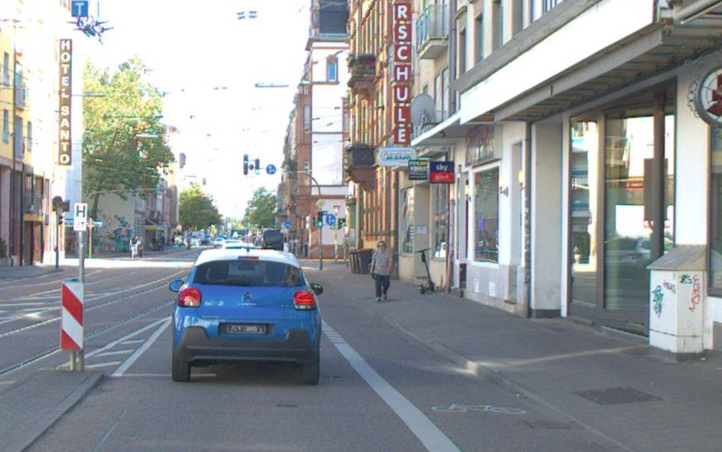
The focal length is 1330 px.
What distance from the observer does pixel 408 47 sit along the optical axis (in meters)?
44.4

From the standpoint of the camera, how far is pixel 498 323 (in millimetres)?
25079

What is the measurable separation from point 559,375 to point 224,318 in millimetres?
4002

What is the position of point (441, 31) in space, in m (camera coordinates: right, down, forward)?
(2.27, -5.22, 37.78)

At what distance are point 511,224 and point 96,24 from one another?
9611 millimetres

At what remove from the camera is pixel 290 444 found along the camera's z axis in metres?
10.1

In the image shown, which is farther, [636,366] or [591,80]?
[591,80]

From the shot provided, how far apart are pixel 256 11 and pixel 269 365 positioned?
12.3 m

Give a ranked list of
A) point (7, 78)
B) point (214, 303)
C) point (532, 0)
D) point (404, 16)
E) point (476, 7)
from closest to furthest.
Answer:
point (214, 303)
point (532, 0)
point (476, 7)
point (404, 16)
point (7, 78)

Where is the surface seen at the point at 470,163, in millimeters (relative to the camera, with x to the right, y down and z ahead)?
(2696, -1474, 33032)

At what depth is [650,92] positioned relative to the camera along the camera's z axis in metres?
19.0

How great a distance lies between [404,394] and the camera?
13.8 metres

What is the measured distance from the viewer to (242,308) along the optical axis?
14.3 meters

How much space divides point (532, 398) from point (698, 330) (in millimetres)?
3302

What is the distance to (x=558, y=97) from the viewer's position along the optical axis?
73.2 ft

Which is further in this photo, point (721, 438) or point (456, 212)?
point (456, 212)

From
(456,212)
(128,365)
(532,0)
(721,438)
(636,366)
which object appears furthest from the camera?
(456,212)

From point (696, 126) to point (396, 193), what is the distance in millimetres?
33737

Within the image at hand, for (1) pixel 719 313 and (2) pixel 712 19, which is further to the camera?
(1) pixel 719 313

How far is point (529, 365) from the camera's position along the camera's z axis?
54.9ft

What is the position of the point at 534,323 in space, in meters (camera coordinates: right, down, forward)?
(3.14, 1.67, 24.28)

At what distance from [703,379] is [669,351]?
270 centimetres

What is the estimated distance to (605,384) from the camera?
47.3 feet
